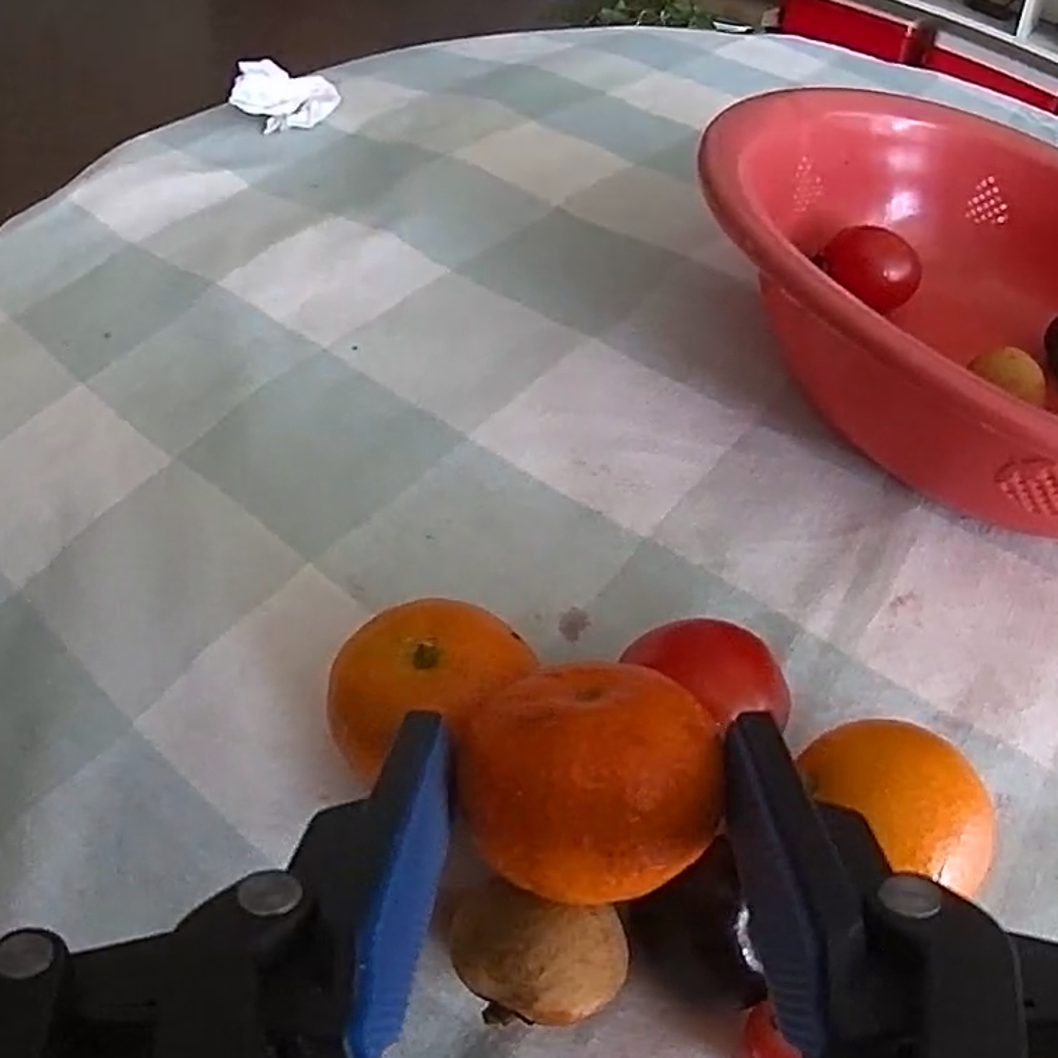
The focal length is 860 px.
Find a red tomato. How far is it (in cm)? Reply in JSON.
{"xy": [717, 661], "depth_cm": 14.6}
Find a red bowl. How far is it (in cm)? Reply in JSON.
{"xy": [1018, 234], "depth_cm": 27.4}
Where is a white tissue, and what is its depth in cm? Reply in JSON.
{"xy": [291, 102], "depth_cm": 31.8}
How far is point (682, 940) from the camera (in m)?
0.12
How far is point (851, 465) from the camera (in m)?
0.22
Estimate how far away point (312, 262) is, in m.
0.26
